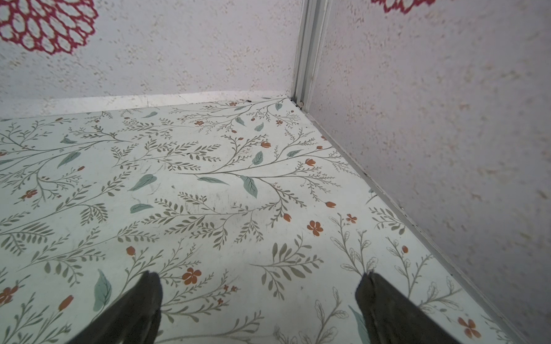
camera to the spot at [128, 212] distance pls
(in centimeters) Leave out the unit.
21
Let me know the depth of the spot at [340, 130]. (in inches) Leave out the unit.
17
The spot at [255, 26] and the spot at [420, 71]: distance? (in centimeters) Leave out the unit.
31
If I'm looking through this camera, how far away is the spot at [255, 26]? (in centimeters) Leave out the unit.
41
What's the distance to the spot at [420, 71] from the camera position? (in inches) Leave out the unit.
11
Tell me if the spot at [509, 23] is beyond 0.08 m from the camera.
yes
